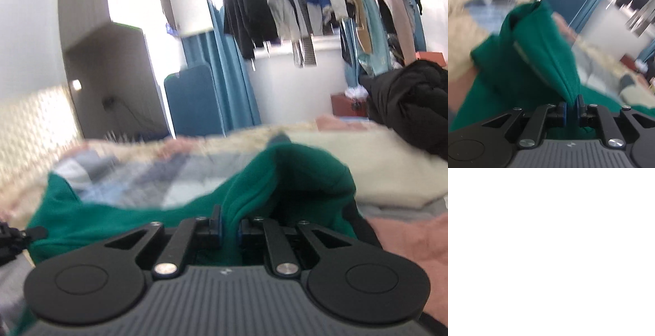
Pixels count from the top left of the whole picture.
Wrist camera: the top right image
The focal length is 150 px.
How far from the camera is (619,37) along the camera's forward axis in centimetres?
240.0

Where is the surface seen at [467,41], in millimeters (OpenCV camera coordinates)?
(-220, -100, 344)

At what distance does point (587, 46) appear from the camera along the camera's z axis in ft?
2.570

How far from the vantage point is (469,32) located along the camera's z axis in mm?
369

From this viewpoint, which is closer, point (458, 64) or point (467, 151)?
point (467, 151)

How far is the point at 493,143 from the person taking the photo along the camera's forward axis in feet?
0.210

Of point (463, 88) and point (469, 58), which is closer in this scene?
point (463, 88)

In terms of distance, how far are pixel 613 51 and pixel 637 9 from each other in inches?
49.95

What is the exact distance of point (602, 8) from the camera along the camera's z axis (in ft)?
7.172

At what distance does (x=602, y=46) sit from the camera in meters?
2.557

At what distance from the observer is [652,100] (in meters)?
0.599

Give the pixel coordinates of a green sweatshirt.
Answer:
[524,57]

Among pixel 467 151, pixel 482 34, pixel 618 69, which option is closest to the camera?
pixel 467 151

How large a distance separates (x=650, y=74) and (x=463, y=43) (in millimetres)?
2381

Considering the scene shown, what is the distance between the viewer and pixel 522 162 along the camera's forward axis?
0.178ft

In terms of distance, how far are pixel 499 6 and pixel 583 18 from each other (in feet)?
6.510

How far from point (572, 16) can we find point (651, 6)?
0.992m

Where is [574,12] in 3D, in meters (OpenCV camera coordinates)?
(0.216, -0.712, 1.414)
